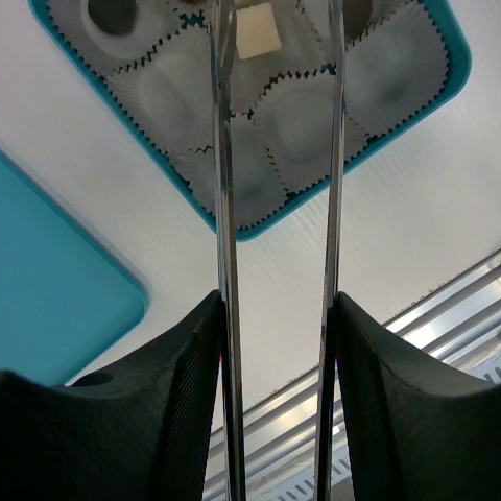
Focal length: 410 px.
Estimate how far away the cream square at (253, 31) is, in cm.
24.6
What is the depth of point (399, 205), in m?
0.316
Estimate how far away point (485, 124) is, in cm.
29.8
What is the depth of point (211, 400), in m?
0.124
